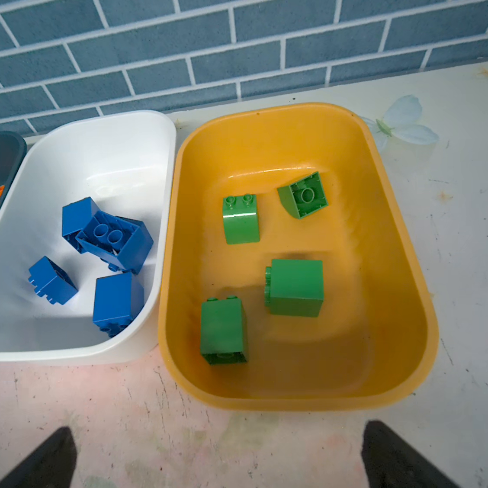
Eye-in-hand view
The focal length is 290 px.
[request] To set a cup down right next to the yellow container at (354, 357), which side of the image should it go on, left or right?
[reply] Right.
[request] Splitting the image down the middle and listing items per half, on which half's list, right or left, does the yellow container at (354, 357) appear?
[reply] Right.
